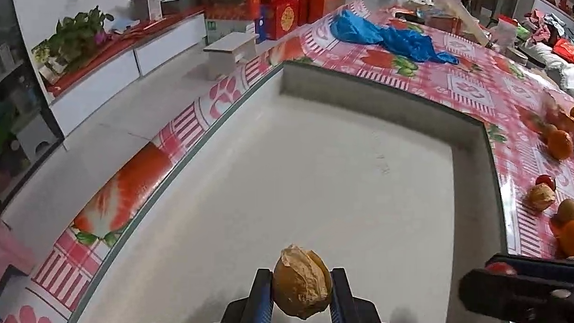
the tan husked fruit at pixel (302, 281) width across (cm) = 2.3
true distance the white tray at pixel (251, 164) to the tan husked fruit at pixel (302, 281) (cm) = 13.2
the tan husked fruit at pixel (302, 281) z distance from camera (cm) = 10.4
